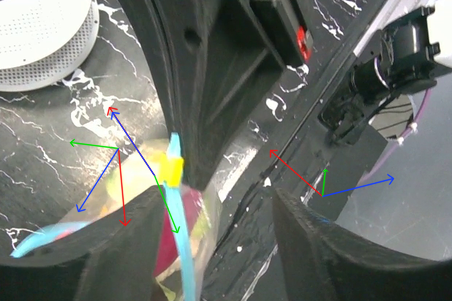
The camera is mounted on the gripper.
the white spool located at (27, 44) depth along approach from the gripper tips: 21.1cm
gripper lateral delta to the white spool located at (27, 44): left 19.7cm
